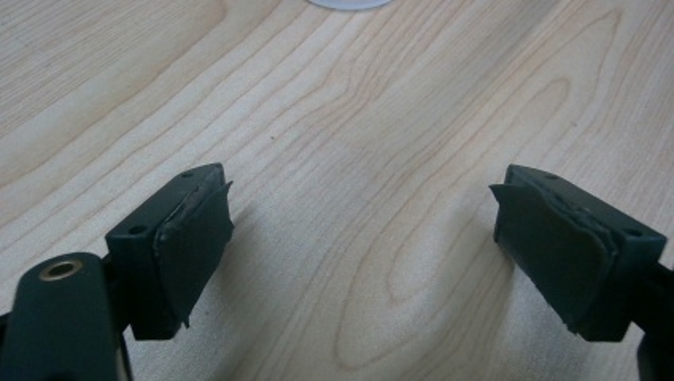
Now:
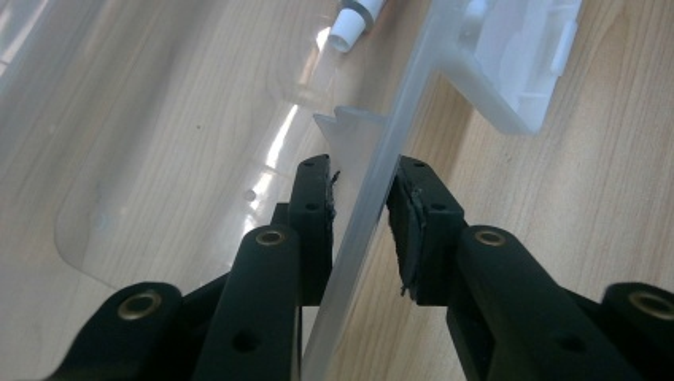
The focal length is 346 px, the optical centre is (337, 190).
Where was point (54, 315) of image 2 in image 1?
out of view
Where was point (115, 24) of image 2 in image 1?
out of view
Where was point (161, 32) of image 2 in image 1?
out of view
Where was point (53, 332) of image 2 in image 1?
out of view
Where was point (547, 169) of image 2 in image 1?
out of view
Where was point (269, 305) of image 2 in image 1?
on the gripper
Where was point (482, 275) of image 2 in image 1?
on the gripper
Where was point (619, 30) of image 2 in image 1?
out of view
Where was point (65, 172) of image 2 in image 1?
out of view
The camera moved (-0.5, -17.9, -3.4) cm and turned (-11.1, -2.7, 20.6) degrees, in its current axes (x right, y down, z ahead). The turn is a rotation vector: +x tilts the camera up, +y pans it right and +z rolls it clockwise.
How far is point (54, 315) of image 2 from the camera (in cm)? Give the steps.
Same point in image 1: out of view, so can't triangulate
Depth by eye ≈ 18.4 cm
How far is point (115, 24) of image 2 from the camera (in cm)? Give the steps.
Same point in image 1: out of view, so can't triangulate
Depth by eye ≈ 21.8 cm
